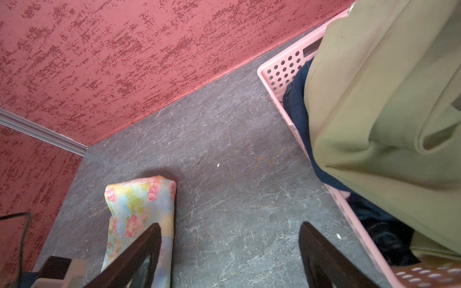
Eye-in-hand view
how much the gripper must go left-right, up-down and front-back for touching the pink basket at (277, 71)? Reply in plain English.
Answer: The pink basket is 3.9 inches to the right, 2.4 inches up and 11.4 inches forward.
